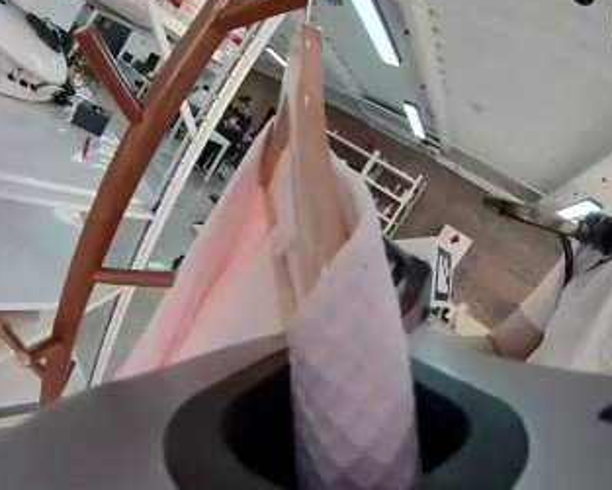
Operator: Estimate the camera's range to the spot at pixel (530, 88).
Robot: 191.3cm
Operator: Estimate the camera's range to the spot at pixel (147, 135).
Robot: 23.2cm
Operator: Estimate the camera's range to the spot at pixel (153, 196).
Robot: 74.6cm
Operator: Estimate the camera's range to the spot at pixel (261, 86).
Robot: 453.3cm
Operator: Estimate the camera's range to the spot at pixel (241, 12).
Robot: 18.5cm
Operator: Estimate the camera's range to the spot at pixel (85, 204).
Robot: 57.9cm
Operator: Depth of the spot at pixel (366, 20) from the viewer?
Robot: 188.3cm
